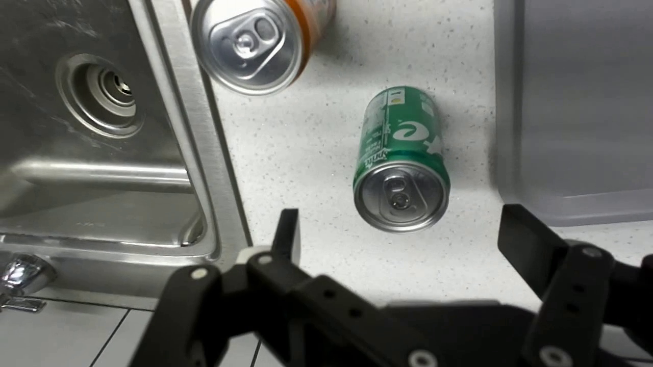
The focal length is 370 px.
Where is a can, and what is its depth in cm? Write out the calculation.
Pixel: (400, 152)
Endpoints: (357, 159), (443, 159)
Span in the image = 443 − 357 = 86 px
Physical span ≈ 4.9 cm
Distance = focal length × physical span / span in the image = 370 × 4.9 / 86 = 21.1 cm
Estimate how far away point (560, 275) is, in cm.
9.5
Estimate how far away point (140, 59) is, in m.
0.449
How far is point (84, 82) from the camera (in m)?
0.502
